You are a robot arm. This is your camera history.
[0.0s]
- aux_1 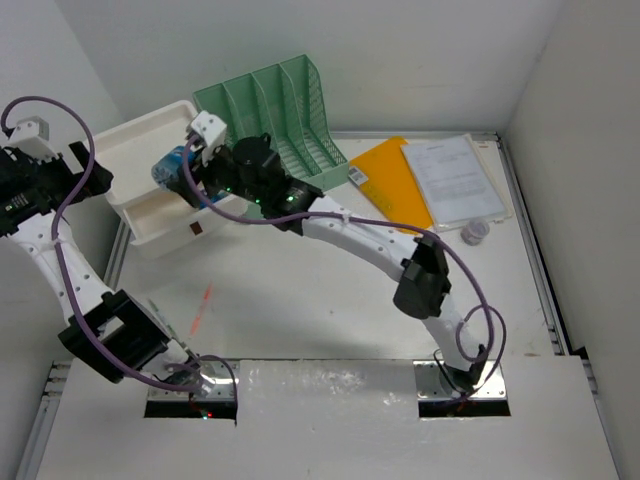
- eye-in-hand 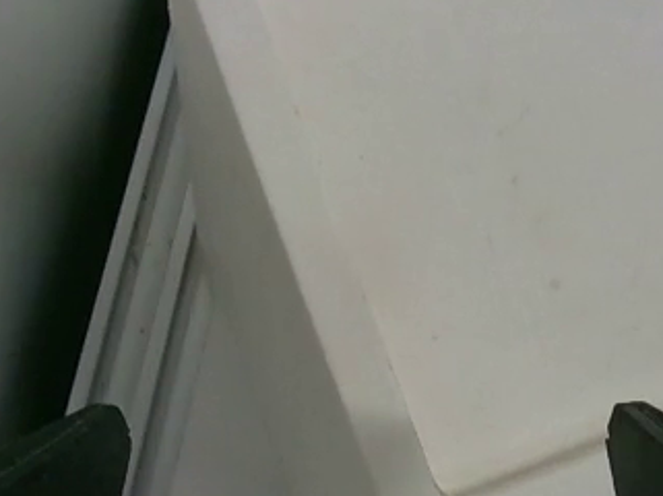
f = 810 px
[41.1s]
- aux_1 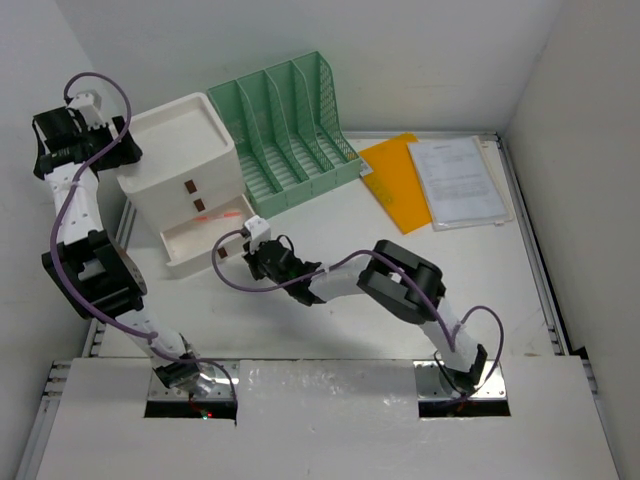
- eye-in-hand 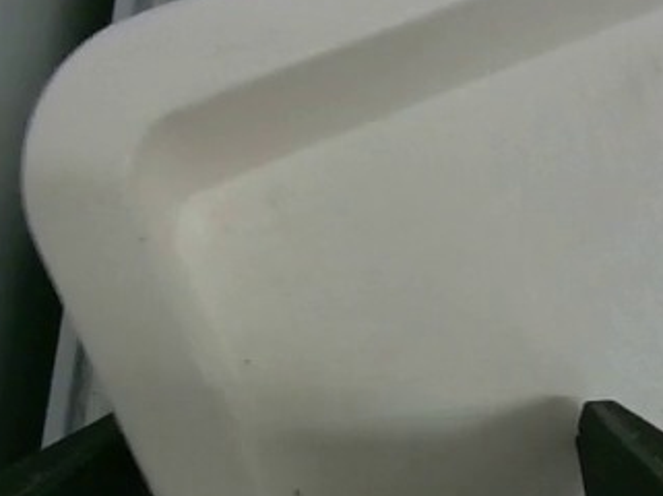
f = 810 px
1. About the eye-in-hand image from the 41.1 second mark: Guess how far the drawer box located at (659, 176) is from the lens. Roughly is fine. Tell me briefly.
Somewhere near 15 cm.
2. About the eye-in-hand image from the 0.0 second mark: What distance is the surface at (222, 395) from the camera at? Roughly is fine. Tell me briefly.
Somewhere near 45 cm.
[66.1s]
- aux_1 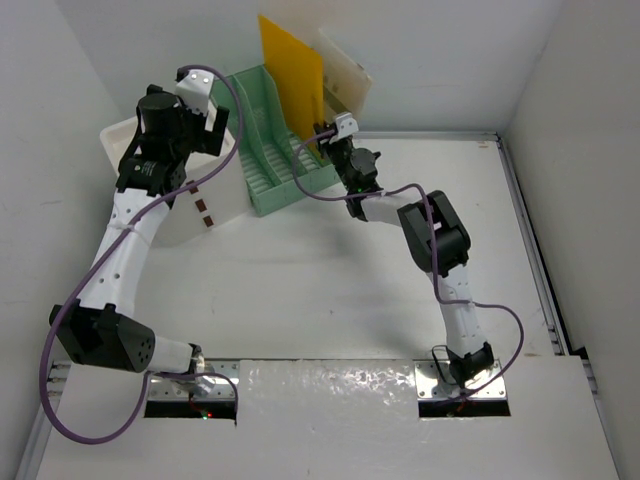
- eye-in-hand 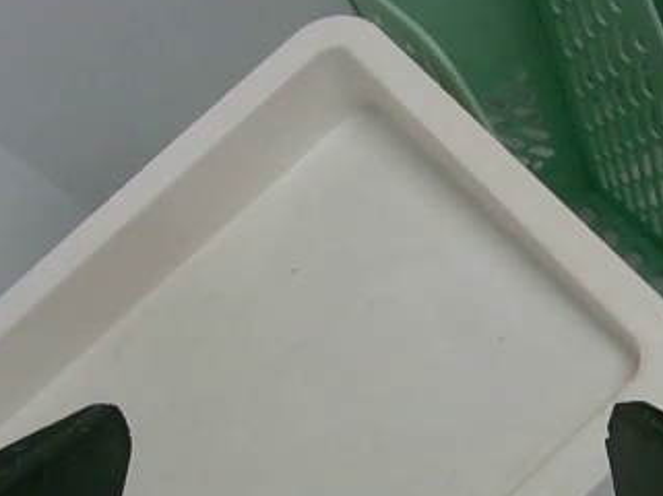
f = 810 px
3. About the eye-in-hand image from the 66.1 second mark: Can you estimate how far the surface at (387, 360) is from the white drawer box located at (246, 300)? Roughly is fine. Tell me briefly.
About 7 cm, straight-line.
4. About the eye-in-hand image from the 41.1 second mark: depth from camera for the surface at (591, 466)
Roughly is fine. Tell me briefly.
About 14 cm.
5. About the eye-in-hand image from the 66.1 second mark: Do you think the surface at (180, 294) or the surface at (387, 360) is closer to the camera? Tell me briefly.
The surface at (387, 360) is closer.
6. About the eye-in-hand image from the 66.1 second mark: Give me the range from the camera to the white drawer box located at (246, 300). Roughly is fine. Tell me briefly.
That's 32 cm.
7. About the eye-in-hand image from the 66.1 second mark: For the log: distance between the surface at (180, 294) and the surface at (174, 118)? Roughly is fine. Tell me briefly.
Best guess: 35 cm.
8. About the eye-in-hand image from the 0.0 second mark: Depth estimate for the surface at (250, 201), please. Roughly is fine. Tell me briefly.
23 cm.
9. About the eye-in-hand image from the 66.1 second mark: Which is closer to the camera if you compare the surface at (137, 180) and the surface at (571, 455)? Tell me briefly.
Closer: the surface at (571, 455)
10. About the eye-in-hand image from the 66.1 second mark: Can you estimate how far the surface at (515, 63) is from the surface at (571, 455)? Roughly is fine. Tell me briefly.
It comes to 24 cm.
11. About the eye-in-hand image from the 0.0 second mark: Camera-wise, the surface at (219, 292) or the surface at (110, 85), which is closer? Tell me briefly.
It looks like the surface at (219, 292) is nearer.
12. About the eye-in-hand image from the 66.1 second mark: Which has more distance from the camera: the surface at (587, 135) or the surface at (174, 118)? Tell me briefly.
That would be the surface at (174, 118).
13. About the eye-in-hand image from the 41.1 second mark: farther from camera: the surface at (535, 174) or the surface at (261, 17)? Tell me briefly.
The surface at (535, 174).
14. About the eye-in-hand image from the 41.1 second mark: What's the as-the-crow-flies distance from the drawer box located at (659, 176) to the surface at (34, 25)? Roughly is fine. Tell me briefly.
40 cm
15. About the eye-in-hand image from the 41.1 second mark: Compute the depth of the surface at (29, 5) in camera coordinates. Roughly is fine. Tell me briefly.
Approximately 46 cm.
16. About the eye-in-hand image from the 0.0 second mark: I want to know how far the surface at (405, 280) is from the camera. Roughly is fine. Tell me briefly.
The camera is 22 cm from the surface at (405, 280).
